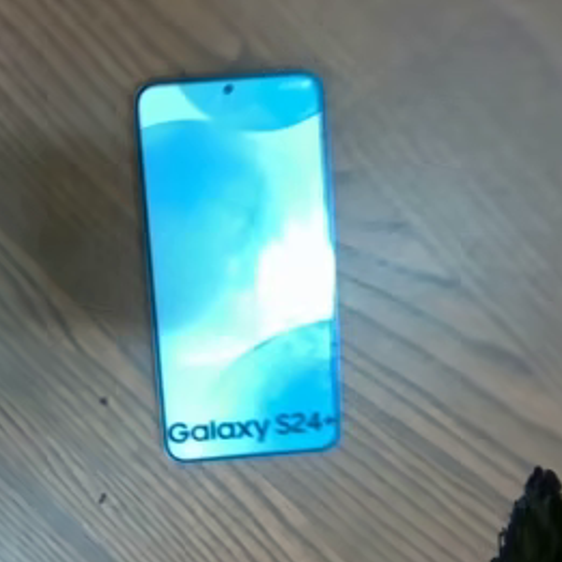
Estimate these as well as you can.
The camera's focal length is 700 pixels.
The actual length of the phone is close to 15.7 cm.
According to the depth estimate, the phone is 27.7 cm from the camera.
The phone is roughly 7.6 cm across.
